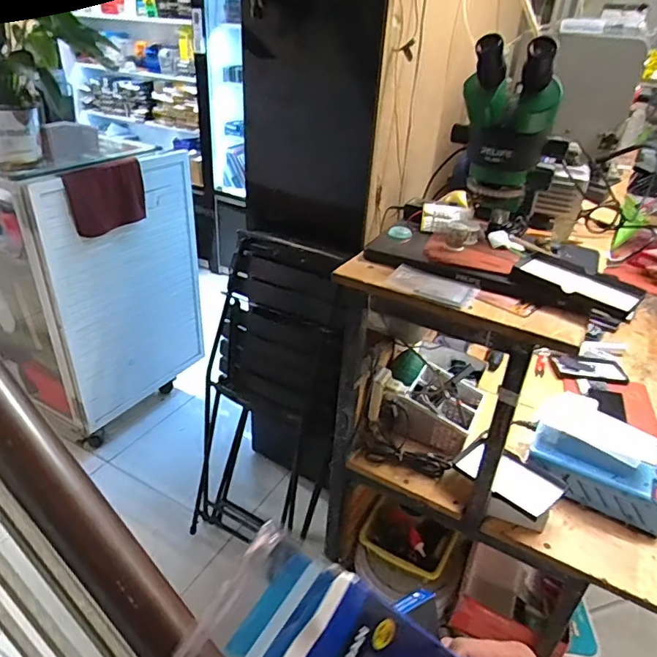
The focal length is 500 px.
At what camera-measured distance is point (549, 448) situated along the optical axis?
96.6 centimetres

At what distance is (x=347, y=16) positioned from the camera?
1.60 m

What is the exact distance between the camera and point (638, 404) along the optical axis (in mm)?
1189

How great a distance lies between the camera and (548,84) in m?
0.63

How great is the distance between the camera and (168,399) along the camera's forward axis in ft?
7.06

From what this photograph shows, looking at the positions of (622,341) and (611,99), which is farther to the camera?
(622,341)

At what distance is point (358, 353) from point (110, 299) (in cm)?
107.7

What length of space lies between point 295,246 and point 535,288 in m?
0.68

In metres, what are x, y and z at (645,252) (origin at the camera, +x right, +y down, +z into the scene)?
(1.034, -0.247, 1.646)

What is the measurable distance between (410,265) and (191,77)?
203.3 cm

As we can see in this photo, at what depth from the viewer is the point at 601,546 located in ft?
2.81

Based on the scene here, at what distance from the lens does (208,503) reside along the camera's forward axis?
64.54 inches

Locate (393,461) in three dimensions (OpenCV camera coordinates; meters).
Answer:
(0.129, 0.264, 1.004)

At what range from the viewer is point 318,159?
6.781 feet

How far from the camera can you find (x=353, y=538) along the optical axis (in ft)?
3.73

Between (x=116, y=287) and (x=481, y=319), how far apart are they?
129.8 cm

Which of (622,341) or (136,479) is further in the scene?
(136,479)

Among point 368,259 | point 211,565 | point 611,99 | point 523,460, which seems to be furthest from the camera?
point 211,565

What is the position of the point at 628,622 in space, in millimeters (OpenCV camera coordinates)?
(799, 784, 1348)

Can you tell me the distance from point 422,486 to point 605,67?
97.5 cm

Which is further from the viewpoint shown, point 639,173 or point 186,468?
point 186,468

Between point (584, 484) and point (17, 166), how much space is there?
1.47 m

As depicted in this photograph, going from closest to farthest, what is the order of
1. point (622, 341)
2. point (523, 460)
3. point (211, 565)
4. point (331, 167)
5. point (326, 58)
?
point (523, 460), point (622, 341), point (211, 565), point (326, 58), point (331, 167)
